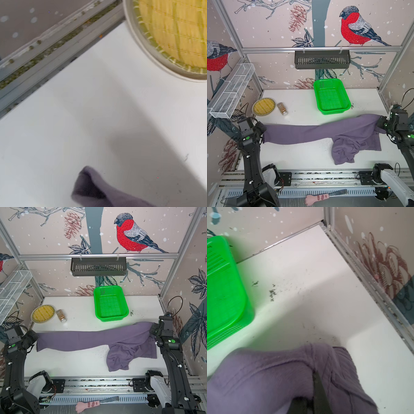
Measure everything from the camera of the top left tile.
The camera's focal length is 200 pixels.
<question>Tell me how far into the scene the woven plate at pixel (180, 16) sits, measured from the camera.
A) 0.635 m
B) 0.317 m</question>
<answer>B</answer>
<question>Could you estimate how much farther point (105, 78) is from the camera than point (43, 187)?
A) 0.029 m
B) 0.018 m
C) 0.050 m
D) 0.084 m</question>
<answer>C</answer>
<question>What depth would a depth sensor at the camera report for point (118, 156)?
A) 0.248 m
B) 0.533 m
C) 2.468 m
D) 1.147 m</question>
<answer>A</answer>
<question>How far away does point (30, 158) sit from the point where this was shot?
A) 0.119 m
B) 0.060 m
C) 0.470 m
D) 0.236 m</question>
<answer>D</answer>
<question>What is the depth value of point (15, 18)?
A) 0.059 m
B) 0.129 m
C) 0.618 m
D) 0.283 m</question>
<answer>D</answer>
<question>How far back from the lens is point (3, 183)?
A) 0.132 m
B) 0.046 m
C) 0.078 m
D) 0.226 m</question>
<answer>D</answer>
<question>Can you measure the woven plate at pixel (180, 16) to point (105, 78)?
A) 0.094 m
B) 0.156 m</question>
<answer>B</answer>
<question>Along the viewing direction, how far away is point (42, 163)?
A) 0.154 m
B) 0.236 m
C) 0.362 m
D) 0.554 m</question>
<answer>B</answer>
